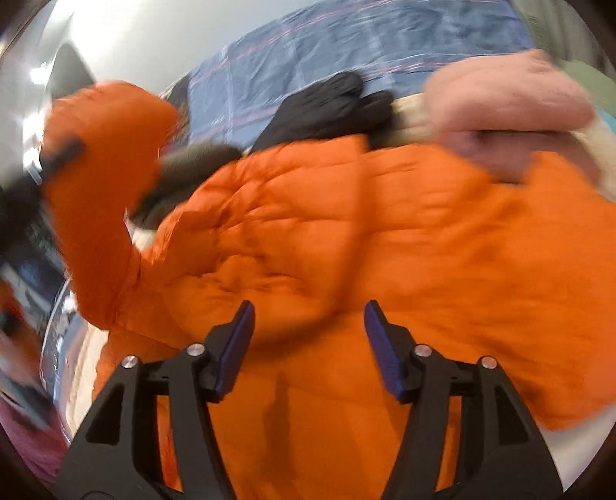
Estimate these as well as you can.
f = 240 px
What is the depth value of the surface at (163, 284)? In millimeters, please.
About 184 mm.
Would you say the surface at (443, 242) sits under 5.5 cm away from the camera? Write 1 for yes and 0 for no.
0
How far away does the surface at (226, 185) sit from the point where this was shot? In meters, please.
0.247 m.
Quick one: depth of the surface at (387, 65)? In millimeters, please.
Its depth is about 580 mm.
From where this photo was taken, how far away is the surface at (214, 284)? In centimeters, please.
That's 19.0 cm.
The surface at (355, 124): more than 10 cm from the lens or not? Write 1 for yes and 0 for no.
1
